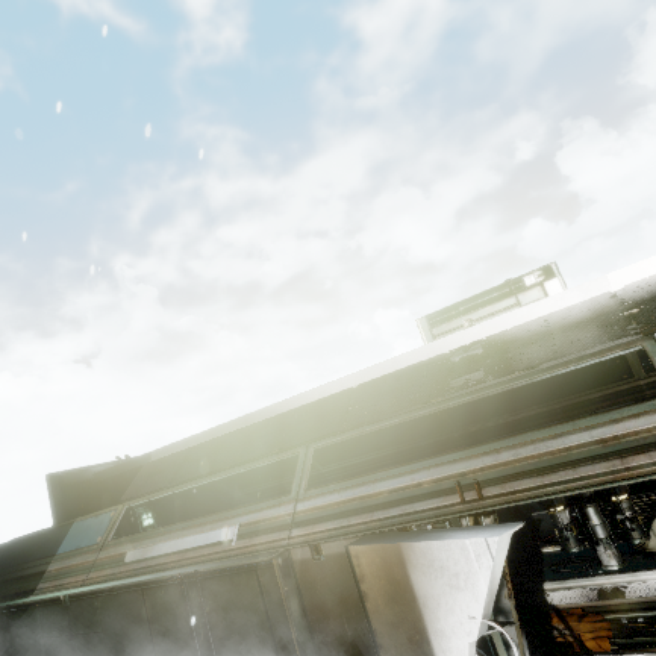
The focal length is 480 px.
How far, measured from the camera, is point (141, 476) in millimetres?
9171

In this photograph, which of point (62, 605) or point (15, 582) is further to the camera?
point (15, 582)

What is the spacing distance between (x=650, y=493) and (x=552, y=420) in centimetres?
238

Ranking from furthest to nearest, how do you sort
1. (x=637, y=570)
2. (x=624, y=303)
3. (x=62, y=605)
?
(x=637, y=570), (x=62, y=605), (x=624, y=303)

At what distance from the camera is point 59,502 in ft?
32.5

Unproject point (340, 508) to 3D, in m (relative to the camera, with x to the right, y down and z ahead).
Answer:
(0.10, 1.82, 4.80)

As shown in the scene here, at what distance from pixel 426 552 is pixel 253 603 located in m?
2.17

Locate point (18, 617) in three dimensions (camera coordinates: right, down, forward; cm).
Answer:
(-451, 424, 657)

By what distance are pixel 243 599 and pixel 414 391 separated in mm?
3238

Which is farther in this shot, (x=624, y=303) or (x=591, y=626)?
(x=591, y=626)

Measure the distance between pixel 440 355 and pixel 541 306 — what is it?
141 cm

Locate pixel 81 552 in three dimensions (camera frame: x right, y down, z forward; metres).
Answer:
(-3.79, 3.46, 7.00)

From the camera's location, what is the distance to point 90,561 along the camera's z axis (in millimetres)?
6673

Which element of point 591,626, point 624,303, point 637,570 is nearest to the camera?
point 624,303

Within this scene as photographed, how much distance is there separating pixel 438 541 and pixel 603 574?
7.61 metres

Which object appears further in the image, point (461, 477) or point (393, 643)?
point (461, 477)

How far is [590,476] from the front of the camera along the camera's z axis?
12.1ft

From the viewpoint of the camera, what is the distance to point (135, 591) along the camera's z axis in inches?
214

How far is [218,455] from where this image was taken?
8077 millimetres

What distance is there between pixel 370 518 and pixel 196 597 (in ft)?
7.13

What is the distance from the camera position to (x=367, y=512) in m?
4.57

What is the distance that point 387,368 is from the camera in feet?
24.6

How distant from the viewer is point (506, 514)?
37.7 feet
